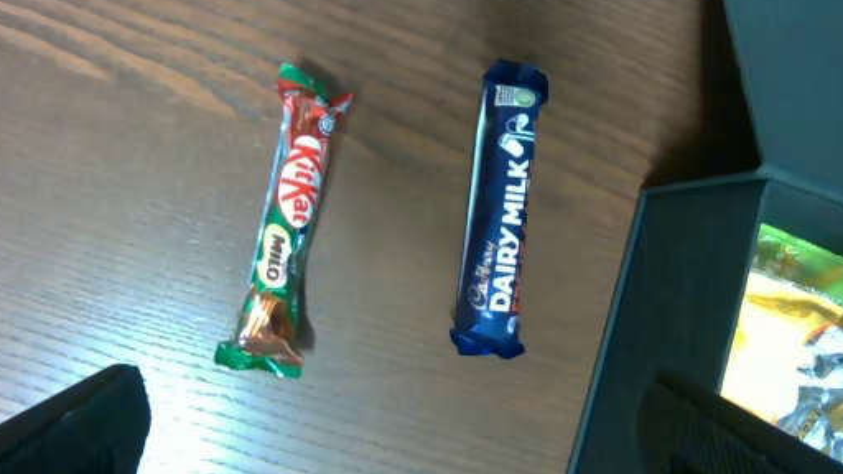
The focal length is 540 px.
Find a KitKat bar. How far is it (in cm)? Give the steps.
Position in the image: (284, 223)
Opposite edges: (256, 369), (321, 83)
Span in the image = √((321 − 256)² + (369 − 83)²) = 293 px
Actual span ≈ 13.3 cm
Depth = focal length × actual span ÷ span in the image = 540 × 13.3 ÷ 293 = 24.5 cm
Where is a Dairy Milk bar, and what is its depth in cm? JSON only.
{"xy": [504, 214], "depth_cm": 25.4}
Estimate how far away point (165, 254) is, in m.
0.256
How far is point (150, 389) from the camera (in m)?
0.252
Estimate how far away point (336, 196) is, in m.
0.269
